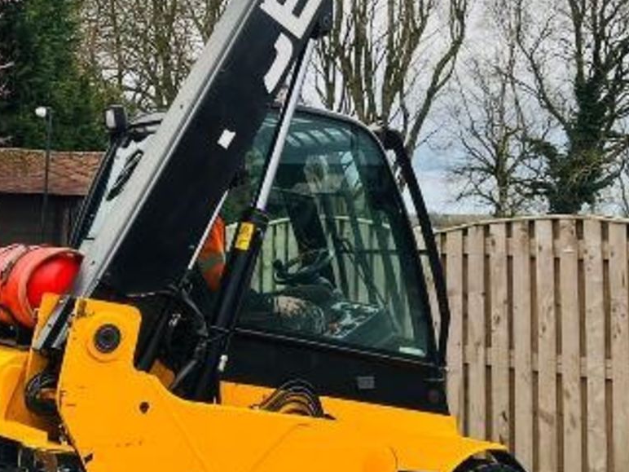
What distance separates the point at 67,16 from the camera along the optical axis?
20.6m

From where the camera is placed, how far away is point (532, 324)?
6419 mm

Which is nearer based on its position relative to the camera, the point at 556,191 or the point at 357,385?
the point at 357,385

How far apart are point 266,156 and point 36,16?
54.8 feet

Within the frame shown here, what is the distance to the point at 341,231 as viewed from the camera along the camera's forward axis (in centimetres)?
475

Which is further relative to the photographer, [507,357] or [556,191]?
[556,191]

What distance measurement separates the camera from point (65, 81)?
2094 cm

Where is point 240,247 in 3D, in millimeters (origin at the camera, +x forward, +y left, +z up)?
(4168, 287, -40)

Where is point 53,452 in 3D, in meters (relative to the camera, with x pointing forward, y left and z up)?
(3.78, 0.90, -0.74)

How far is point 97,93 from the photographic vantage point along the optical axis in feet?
76.2

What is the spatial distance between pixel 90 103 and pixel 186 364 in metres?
18.5

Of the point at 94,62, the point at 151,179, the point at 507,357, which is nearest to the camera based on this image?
the point at 151,179

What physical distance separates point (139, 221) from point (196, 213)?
0.23 metres

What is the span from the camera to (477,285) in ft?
21.9

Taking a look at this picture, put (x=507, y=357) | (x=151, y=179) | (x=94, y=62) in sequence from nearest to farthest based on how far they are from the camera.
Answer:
(x=151, y=179) < (x=507, y=357) < (x=94, y=62)

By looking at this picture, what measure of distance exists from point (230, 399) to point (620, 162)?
2307 centimetres

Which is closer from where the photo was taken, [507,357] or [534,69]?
[507,357]

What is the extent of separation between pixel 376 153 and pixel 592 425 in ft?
7.80

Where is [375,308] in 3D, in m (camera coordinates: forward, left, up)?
(4.81, -0.27, -0.32)

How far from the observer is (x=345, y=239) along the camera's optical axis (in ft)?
15.6

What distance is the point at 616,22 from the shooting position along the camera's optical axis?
26121 mm

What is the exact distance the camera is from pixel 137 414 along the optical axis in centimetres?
388

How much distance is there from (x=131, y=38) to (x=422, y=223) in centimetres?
2060
